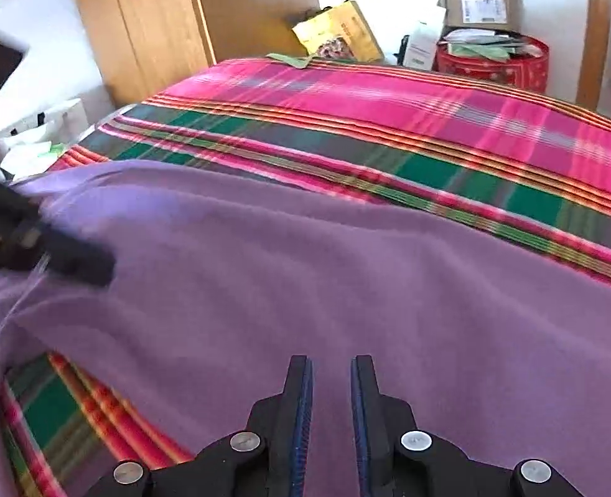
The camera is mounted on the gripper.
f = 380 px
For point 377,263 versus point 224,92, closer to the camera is point 377,263.
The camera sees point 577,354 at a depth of 12.9 cm.
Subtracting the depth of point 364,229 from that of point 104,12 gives 89.7 cm.
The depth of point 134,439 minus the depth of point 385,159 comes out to -12.2 cm.
